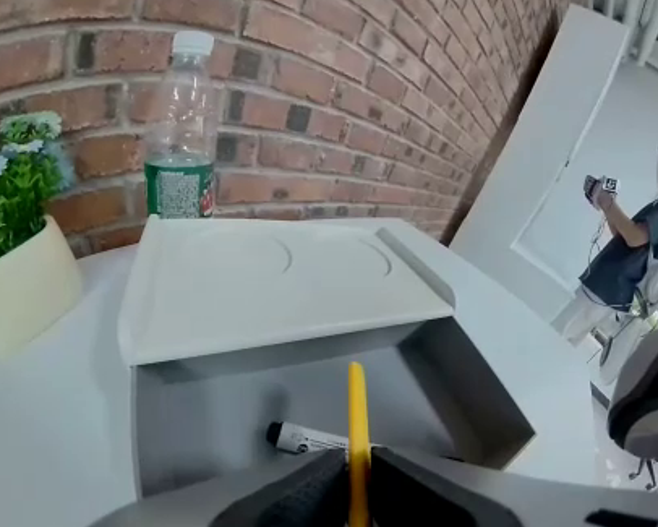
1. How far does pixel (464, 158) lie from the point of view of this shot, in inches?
Roughly 33 inches from the viewpoint.
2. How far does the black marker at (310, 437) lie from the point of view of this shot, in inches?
Roughly 5 inches from the viewpoint.
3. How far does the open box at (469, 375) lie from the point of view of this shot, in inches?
Roughly 7 inches from the viewpoint.
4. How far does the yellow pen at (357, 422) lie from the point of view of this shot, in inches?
Roughly 4 inches from the viewpoint.
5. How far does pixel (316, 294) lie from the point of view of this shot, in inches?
Roughly 7 inches from the viewpoint.
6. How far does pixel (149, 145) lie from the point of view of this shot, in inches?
Roughly 7 inches from the viewpoint.
